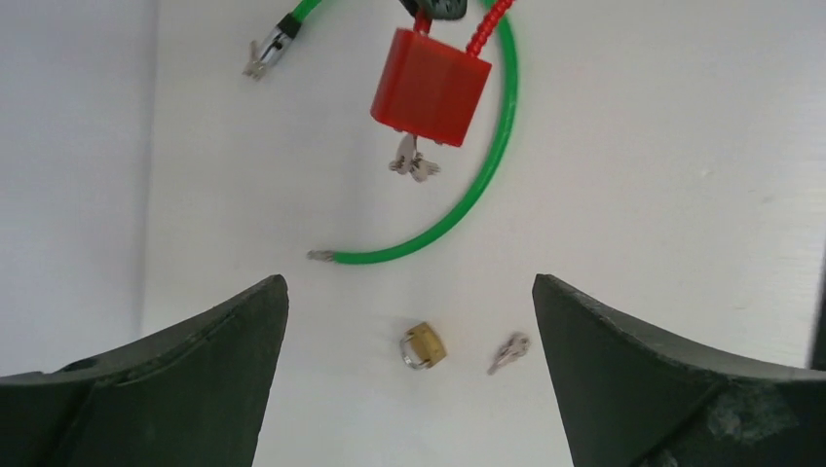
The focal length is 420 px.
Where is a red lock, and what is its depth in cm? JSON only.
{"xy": [434, 77], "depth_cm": 13.5}
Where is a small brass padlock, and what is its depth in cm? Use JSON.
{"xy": [420, 340], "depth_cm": 36.5}
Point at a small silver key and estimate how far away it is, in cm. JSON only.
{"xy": [514, 349], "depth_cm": 35.1}
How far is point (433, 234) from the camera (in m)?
0.377
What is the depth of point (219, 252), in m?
0.512
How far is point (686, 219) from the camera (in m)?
0.298
